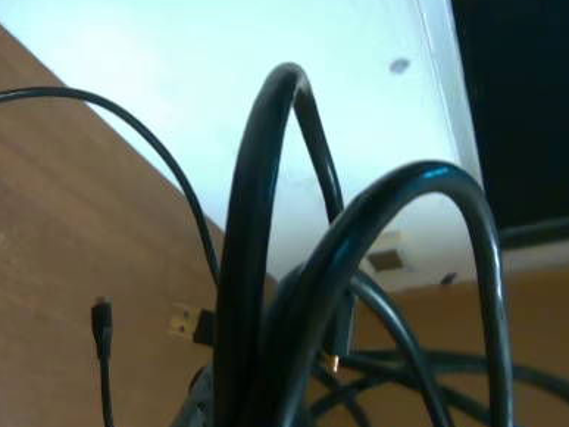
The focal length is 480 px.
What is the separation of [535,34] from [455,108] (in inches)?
4.31

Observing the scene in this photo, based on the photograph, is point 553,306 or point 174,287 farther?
point 553,306

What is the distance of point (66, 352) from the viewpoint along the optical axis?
435 mm

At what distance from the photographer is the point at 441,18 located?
47.3cm

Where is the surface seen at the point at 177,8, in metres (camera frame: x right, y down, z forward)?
(-0.099, -0.189, 0.430)

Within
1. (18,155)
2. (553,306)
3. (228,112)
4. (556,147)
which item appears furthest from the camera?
(553,306)

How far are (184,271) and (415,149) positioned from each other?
0.34 metres

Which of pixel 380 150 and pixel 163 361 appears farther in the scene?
pixel 380 150

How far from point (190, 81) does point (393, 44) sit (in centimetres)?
21.1

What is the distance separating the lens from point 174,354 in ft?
1.93

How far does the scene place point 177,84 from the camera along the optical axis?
1.670 ft

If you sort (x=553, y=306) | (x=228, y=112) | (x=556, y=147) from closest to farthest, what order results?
(x=228, y=112) → (x=556, y=147) → (x=553, y=306)

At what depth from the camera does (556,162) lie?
706 mm

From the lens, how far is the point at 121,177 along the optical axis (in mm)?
561

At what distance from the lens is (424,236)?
0.80m

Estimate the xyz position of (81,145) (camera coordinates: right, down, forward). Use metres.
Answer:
(-0.222, -0.075, 0.507)

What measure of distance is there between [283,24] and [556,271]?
72.4 centimetres

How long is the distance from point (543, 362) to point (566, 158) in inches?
13.98

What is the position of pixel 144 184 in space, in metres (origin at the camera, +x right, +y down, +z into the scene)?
(-0.180, -0.037, 0.602)

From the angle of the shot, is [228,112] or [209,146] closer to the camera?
[228,112]

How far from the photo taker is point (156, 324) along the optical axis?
0.57 m

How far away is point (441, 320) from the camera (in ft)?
3.07

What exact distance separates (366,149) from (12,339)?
0.44 metres
